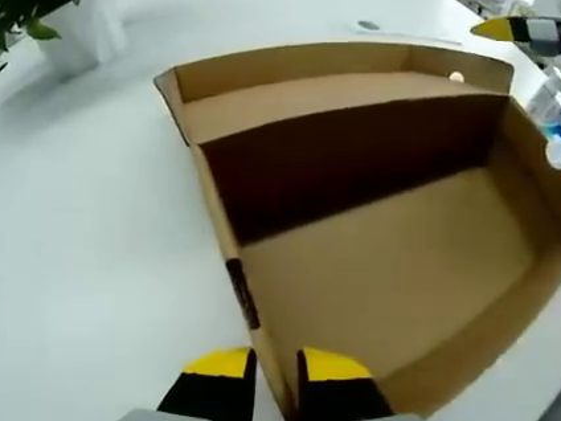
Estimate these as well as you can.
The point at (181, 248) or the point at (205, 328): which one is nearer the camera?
The point at (205, 328).
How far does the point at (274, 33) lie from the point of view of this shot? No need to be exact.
358 millimeters.
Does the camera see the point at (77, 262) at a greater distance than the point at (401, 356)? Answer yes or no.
Yes.
